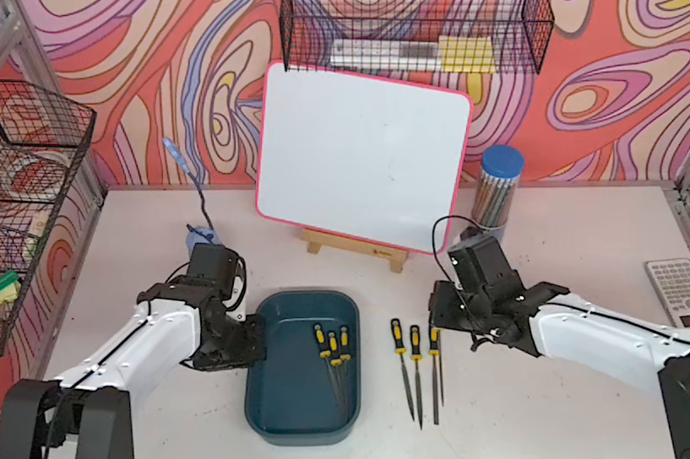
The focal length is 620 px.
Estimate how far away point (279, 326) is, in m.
1.009
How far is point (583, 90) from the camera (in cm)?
110.7
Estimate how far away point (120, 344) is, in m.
0.559
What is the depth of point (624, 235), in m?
1.143
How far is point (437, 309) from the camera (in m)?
0.853
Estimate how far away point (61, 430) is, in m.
0.502
